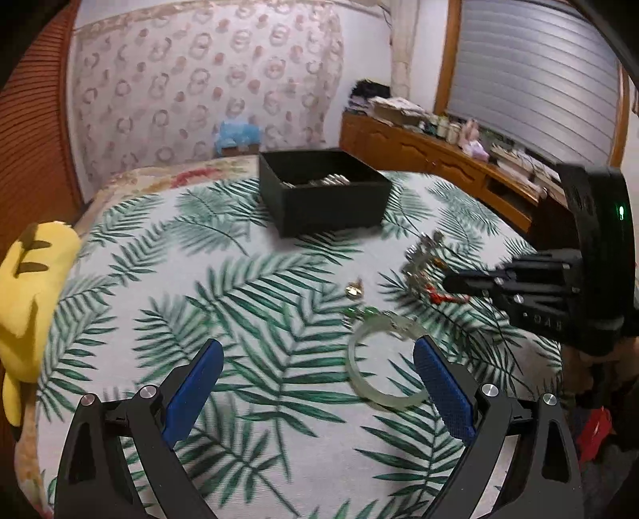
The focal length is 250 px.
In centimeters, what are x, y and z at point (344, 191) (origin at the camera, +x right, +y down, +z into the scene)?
(2.6, -8.0, 23.4)

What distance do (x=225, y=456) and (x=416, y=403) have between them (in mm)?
122

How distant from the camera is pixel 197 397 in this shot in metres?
0.078

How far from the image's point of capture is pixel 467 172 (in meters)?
1.132

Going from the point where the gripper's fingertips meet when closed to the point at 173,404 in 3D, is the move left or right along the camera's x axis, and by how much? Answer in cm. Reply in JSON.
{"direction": "left", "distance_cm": 4.8}

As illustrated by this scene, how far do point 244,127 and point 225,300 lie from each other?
204.2 centimetres

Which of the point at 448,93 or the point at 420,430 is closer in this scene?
the point at 420,430

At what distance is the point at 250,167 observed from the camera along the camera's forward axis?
115.8 centimetres

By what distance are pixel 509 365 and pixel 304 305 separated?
0.621 ft

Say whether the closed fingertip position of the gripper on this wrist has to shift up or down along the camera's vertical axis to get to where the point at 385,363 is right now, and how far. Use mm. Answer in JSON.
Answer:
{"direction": "down", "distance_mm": 28}

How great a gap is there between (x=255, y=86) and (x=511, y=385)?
2.245 metres

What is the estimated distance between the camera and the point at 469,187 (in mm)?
1154

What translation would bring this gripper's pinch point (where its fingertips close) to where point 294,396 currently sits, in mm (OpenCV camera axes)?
(-14, 41, 4)

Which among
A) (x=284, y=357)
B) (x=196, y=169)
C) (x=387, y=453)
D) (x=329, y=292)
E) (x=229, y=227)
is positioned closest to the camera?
(x=387, y=453)

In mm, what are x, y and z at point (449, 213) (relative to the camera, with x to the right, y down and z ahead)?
(211, -95, 352)

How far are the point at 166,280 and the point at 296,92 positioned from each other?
215.1cm

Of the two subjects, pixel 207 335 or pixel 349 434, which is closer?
pixel 349 434

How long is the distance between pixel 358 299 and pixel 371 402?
8.7cm

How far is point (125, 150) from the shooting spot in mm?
1339

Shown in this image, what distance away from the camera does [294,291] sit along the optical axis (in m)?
0.197

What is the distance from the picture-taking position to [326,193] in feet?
0.745

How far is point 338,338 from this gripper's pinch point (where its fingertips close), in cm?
4.3

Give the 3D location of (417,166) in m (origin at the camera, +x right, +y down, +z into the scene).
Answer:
(0.667, -0.709, 1.455)

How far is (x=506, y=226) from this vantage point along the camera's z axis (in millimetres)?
364

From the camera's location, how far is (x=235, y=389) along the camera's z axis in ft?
0.433

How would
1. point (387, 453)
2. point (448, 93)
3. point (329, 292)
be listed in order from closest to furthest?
point (387, 453)
point (329, 292)
point (448, 93)

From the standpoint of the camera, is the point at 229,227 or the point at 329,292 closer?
the point at 329,292
